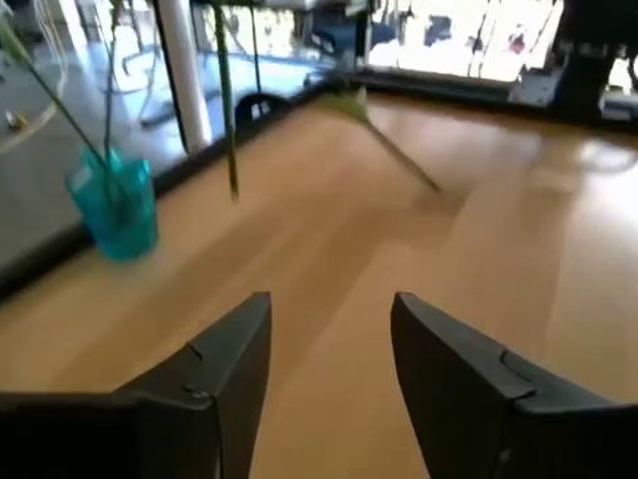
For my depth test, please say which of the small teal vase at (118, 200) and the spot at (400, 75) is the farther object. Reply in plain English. In terms of distance to the camera, between the small teal vase at (118, 200) and the spot at (400, 75) the larger belongs to the spot at (400, 75).
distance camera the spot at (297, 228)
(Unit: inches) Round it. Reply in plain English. The camera is separated from the spot at (297, 228) by 17 inches.
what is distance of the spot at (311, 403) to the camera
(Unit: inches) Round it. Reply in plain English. The range from the camera to the spot at (311, 403) is 11 inches.
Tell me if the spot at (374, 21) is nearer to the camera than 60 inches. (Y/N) N
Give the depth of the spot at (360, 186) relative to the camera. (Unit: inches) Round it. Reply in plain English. The camera's distance to the spot at (360, 186) comes out to 19 inches.
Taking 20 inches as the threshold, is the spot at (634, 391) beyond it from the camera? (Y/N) N
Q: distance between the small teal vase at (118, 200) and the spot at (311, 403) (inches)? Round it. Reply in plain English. The segment joining the small teal vase at (118, 200) and the spot at (311, 403) has a length of 9 inches.
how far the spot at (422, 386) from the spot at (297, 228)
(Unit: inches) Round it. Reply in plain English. Going straight from the spot at (422, 386) to the spot at (297, 228) covers 13 inches.
